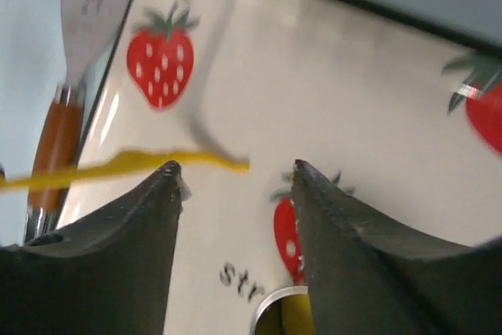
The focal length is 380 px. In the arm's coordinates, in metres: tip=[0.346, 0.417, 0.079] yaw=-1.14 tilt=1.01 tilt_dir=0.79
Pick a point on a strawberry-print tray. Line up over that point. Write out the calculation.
Strawberry-print tray: at (266, 75)
Going straight down, the gripper lands at: (290, 161)
Gap right in the picture ≈ -0.012 m
Gap up in the picture ≈ 0.046 m
Picture right, in the arm's axes = (cos(yaw), sin(yaw)) = (cos(-1.14), sin(-1.14)) = (0.418, -0.909)
Picture up, in the arm's axes = (-sin(yaw), cos(yaw)) = (0.909, 0.418)
Move = gap right × picture right + gap up × picture up = -0.012 × (0.418, -0.909) + 0.046 × (0.909, 0.418) = (0.037, 0.030) m
New position = tip + move = (0.346, 0.417) + (0.037, 0.030) = (0.383, 0.447) m
Length of the move = √(0.037² + 0.030²) = 0.048 m
Lined up before moving (within 0.02 m)? 0.048 ≥ 0.02, so no
